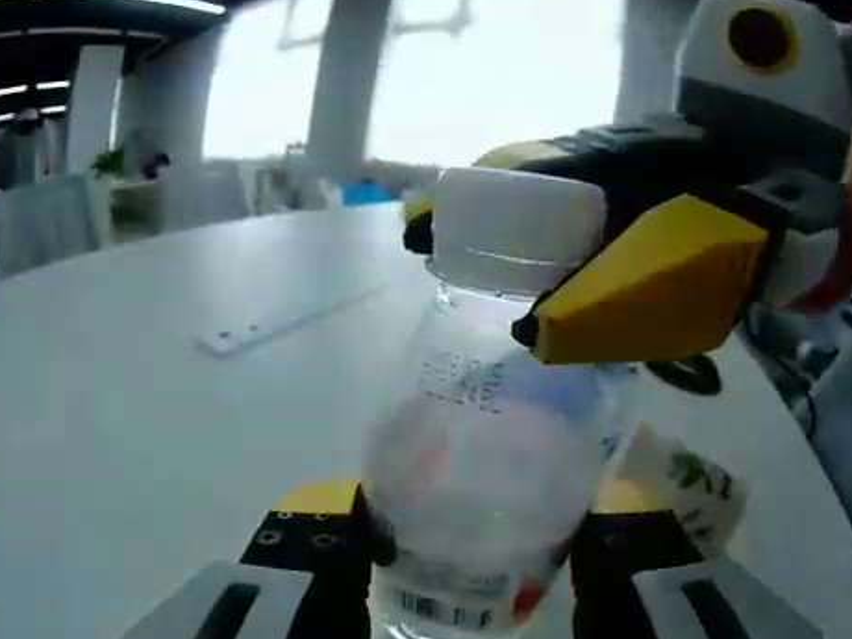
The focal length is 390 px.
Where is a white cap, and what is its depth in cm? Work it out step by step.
Position in the image: (513, 232)
Edges: (510, 291), (521, 173)
Span in the image = sqrt((521 - 510)^2 + (291 - 173)^2) = 119 px
True span ≈ 2.0 cm
Distance from the camera = focal length * true span / span in the image = 390 * 2.0 / 119 = 6.6 cm
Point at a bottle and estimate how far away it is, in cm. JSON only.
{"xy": [491, 441], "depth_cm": 7.4}
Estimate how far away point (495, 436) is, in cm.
7.4
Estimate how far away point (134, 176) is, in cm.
233.4
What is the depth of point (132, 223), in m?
3.026
